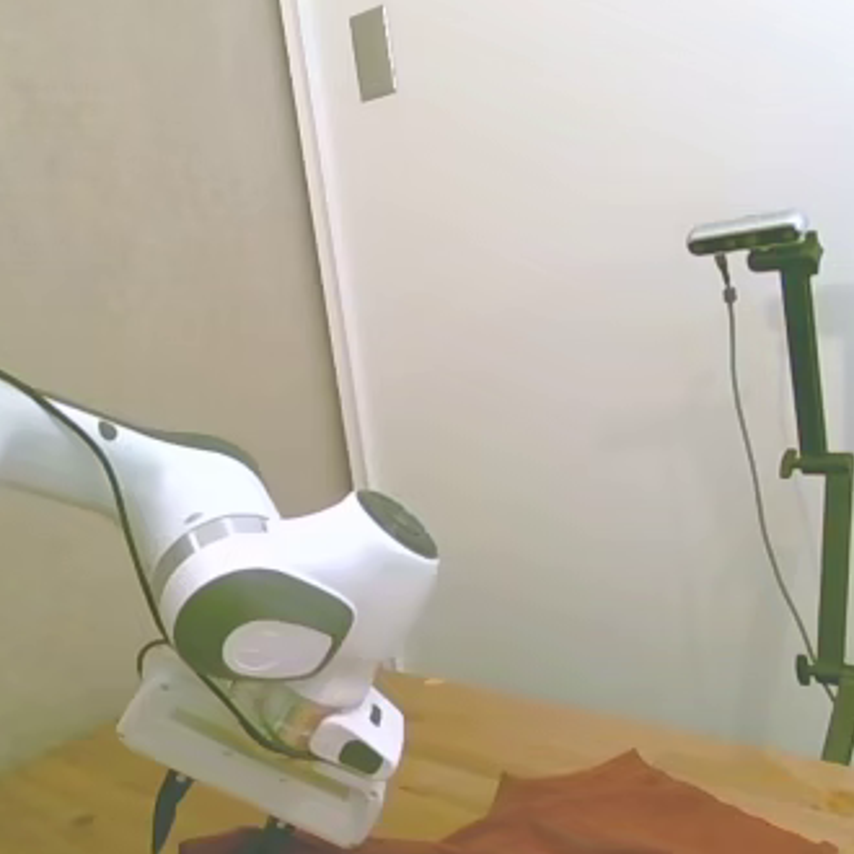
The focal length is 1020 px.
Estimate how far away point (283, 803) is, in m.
0.75
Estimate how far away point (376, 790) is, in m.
0.73
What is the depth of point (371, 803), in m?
0.74
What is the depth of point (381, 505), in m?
0.67
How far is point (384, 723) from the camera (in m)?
0.74
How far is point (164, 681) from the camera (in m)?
0.71
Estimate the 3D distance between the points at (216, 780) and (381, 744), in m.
0.13
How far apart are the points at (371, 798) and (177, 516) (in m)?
0.25
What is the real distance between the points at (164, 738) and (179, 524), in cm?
18.7
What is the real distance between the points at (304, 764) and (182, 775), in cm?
9.3
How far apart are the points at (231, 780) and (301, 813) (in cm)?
5.7
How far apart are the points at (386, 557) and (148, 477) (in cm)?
16.4
